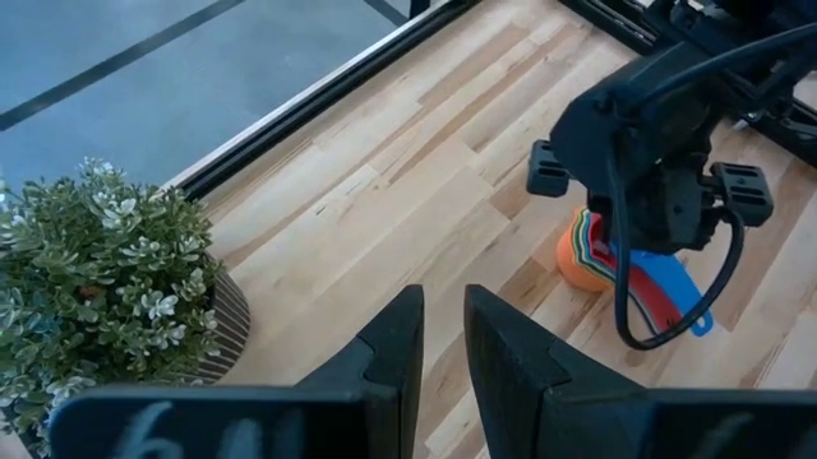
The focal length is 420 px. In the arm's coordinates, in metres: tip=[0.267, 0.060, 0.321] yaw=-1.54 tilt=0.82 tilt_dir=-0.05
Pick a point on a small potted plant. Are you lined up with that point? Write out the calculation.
Small potted plant: at (125, 311)
Where the gripper would land if lowered vertically: (394, 405)
Error right in the picture ≈ -0.172 m
Error up in the picture ≈ 0.037 m
Picture right, in the arm's axes = (cos(yaw), sin(yaw)) = (cos(-1.54), sin(-1.54)) = (0.031, -1.000)
Picture up, in the arm's axes = (-sin(yaw), cos(yaw)) = (1.000, 0.031)
Move = error right × picture right + error up × picture up = -0.172 × (0.031, -1.000) + 0.037 × (1.000, 0.031) = (0.032, 0.173) m
New position = tip + move = (0.267, 0.060) + (0.032, 0.173) = (0.299, 0.233) m
Distance to move = √(0.032² + 0.173²) = 0.176 m
Lined up (within 0.02 m)? 0.176 ≥ 0.02, so no
